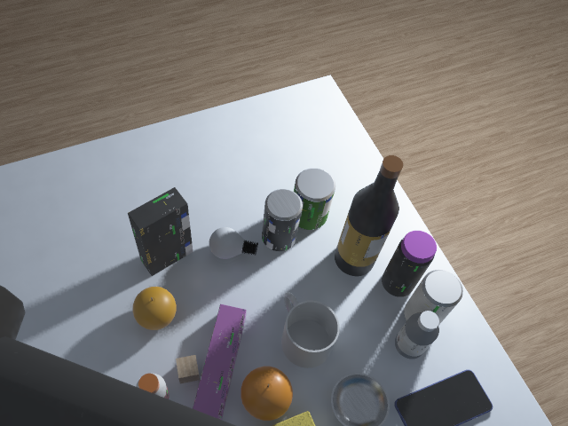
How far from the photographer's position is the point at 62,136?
1.95 metres

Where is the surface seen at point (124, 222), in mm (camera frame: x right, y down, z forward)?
(-308, 18, 1108)

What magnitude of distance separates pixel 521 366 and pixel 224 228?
3.457ft

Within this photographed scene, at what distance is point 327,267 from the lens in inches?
43.06

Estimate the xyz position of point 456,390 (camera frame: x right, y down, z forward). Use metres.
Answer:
(0.286, 0.294, 0.986)

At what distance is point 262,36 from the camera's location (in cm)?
227.3

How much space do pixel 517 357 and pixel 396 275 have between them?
85.8cm

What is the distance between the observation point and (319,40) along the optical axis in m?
2.29

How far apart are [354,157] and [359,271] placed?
276mm

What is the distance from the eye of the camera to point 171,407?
360 mm

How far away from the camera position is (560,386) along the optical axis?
164.0cm

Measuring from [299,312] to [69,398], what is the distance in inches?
26.89

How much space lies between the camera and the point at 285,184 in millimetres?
1185

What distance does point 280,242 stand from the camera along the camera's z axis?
1.07 m

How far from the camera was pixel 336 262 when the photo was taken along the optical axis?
1093mm

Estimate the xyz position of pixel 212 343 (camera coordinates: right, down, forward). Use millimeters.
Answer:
(-118, 217, 958)

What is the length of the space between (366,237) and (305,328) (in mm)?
199
